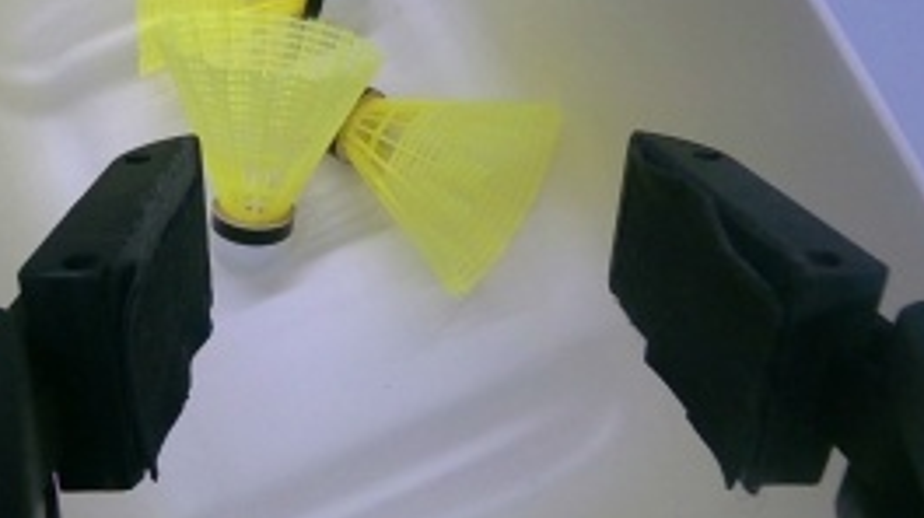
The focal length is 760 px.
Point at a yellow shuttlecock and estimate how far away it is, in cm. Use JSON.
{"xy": [449, 159], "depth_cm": 22.6}
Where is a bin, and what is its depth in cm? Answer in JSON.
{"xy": [439, 477], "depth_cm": 24.5}
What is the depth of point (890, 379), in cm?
7.0
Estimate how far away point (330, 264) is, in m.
0.26
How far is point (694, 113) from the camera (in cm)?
16.9
